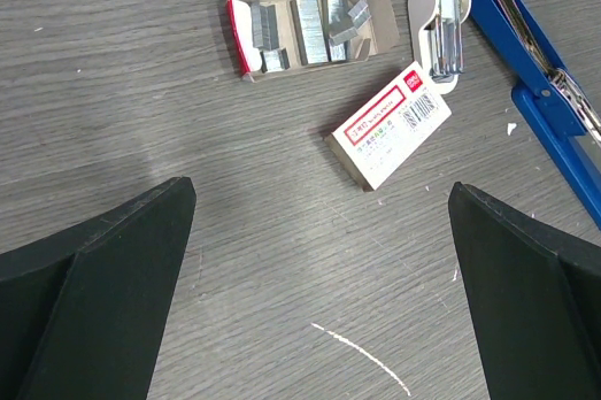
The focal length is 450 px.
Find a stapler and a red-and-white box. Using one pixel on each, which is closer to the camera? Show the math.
Stapler: pixel (547, 94), depth ≈ 29.4 cm
Red-and-white box: pixel (399, 118), depth ≈ 24.3 cm
Compare the depths: 24.3 < 29.4
Answer: red-and-white box
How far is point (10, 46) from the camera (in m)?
0.179
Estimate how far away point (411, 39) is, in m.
0.270
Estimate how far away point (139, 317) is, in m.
0.108
